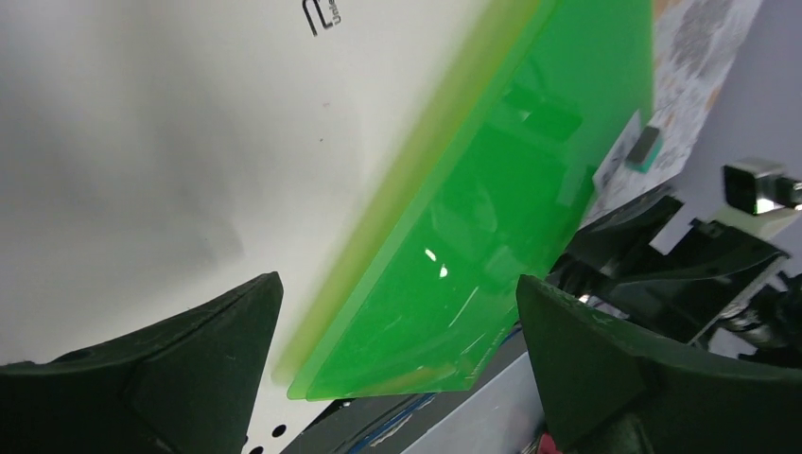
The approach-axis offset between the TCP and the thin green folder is 9.6 centimeters.
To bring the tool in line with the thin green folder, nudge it right.
